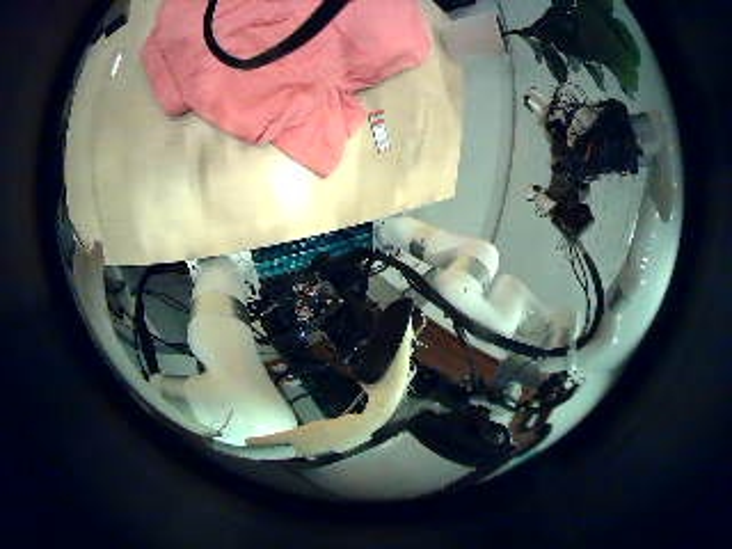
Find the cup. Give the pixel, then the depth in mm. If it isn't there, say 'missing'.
missing

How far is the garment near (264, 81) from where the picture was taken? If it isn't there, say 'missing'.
201 millimeters

